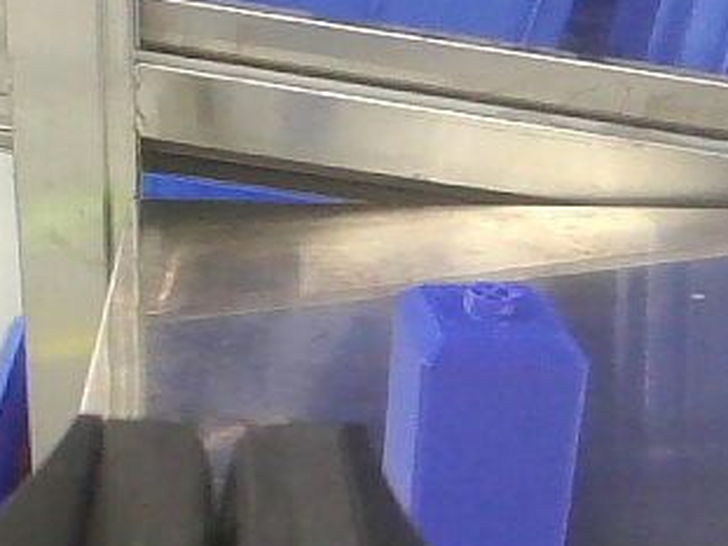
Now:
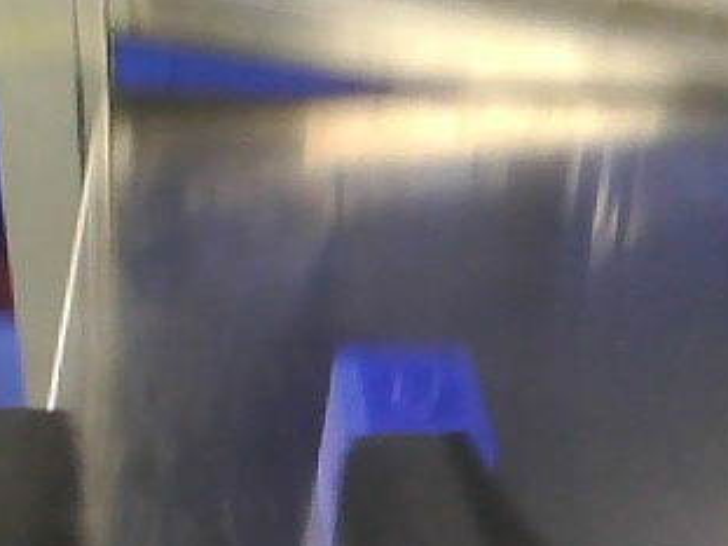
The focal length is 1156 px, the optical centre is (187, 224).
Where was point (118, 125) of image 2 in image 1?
[146, 218]
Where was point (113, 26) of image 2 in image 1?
[143, 135]
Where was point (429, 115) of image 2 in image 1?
[469, 212]
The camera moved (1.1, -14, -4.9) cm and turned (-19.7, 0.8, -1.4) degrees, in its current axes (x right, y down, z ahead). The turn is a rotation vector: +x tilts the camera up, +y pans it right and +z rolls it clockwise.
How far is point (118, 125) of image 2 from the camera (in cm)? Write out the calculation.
Match in image 1: (146, 218)
Lens distortion: small
With the camera's turn undone = (146, 218) rotated by (19.7, -0.8, 1.4) degrees = (132, -198)
Shift in y = -198 - 125 = -323 px
Pixels from centre = -198 - 224 = -422 px
Depth = (focal length * move down - pixels from centre * move ahead) / shift = (1156 * (-14) - (-422) * (-4.9)) / (-323) = (-16184 - 2067.8) / (-323) = -18251.8 / (-323) = 56.5 cm
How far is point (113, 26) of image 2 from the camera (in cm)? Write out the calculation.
Match in image 1: (143, 135)
Lens distortion: small
With the camera's turn undone = (143, 135) rotated by (19.7, -0.8, 1.4) degrees = (129, -295)
Shift in y = -295 - 26 = -321 px
Pixels from centre = -295 - 224 = -519 px
Depth = (focal length * move down - pixels from centre * move ahead) / shift = (1156 * (-14) - (-519) * (-4.9)) / (-321) = (-16184 - 2543.1) / (-321) = -18727.1 / (-321) = 58.3 cm
